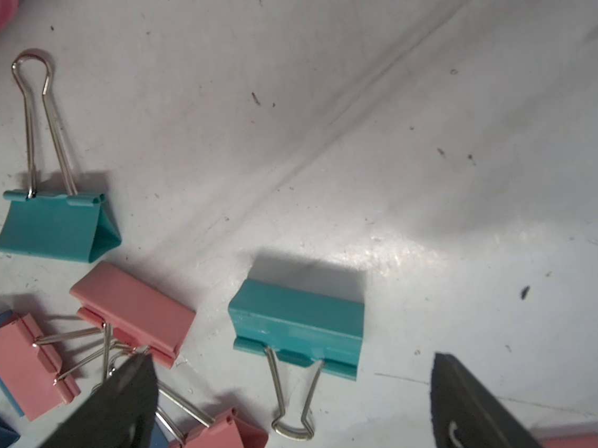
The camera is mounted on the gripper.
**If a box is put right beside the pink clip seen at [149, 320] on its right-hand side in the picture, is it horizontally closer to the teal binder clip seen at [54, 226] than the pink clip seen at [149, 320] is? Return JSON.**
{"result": "no"}

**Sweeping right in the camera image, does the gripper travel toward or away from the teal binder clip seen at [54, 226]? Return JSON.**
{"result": "away from"}

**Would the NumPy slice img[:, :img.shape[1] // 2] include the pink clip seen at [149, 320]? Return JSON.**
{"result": "yes"}

